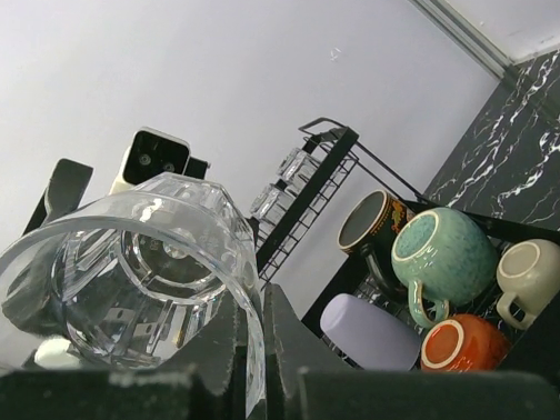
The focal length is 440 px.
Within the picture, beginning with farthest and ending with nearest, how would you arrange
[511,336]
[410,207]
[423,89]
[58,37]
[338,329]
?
[423,89], [58,37], [410,207], [338,329], [511,336]

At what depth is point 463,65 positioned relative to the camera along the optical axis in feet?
2.91

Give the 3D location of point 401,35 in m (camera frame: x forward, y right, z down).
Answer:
(0.859, 0.232, -0.333)

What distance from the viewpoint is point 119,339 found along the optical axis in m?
0.15

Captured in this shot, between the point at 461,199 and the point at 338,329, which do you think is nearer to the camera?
the point at 338,329

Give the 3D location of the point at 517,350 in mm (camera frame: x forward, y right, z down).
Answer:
(346, 189, 112)

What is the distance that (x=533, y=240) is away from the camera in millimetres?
402

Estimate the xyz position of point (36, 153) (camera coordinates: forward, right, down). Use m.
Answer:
(0.752, -0.430, -0.099)

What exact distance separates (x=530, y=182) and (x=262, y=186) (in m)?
0.44

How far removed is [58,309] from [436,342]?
357mm

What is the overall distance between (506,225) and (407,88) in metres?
0.48

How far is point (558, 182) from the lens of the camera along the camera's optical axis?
0.54 m

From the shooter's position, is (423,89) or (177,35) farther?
(423,89)

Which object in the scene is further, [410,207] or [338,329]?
[410,207]

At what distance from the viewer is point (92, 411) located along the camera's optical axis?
3.1cm

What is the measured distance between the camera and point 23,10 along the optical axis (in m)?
0.73

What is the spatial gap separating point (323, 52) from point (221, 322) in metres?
0.80

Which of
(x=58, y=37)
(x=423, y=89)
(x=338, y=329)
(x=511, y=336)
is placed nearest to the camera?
(x=511, y=336)

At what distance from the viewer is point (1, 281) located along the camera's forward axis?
0.398ft

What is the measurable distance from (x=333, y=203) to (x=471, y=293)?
1.354 feet

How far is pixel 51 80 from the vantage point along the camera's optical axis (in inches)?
29.53

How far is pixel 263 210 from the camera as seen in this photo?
57.4 cm

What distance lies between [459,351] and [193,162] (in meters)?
0.28
